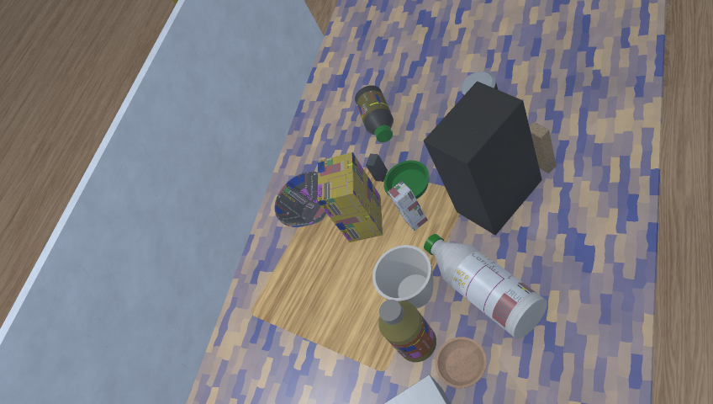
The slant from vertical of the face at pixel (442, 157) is 0 degrees.
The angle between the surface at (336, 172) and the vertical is 90 degrees.
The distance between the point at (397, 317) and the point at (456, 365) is 5 inches.
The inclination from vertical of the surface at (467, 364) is 90 degrees.
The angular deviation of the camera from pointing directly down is 39 degrees.
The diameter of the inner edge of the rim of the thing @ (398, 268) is 3 inches.
